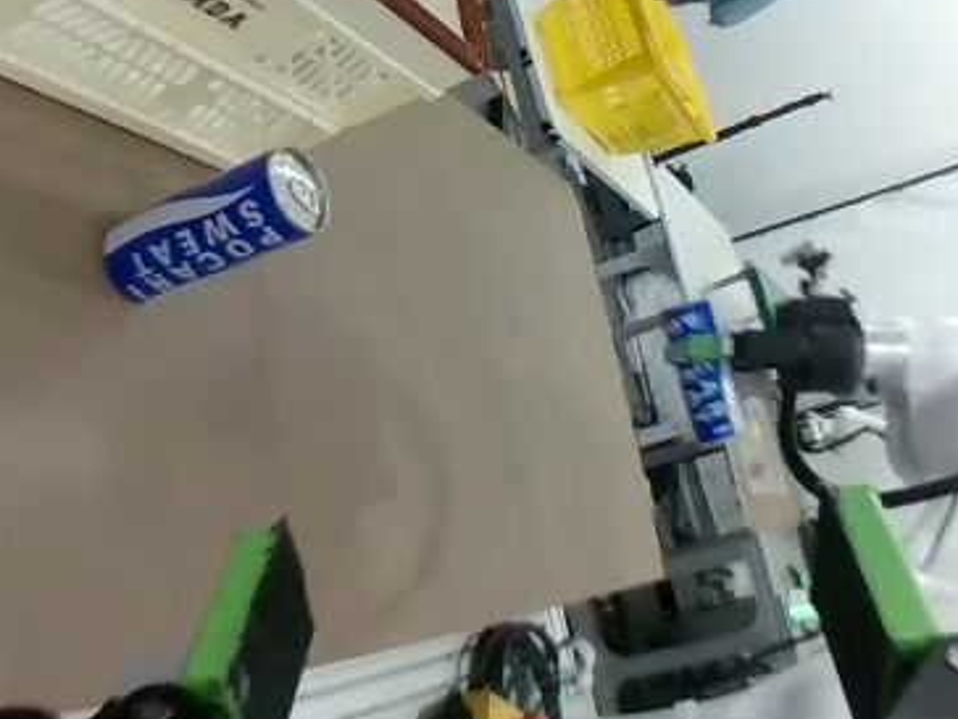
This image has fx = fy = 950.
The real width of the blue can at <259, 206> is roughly 4.8 cm.
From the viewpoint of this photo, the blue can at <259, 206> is 48.8 cm away.
